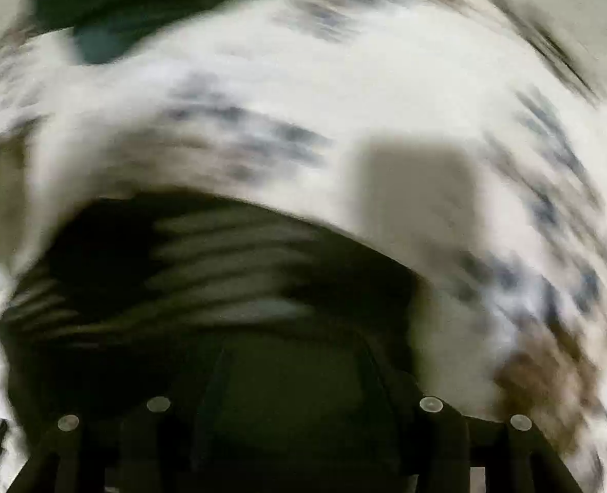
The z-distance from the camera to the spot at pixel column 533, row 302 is 202 mm.
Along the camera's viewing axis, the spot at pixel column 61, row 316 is 267 mm out.
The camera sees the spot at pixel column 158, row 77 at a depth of 301 mm.
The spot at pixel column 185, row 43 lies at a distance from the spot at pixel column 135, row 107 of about 99 mm.
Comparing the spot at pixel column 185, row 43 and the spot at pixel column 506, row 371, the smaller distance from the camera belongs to the spot at pixel column 506, row 371.
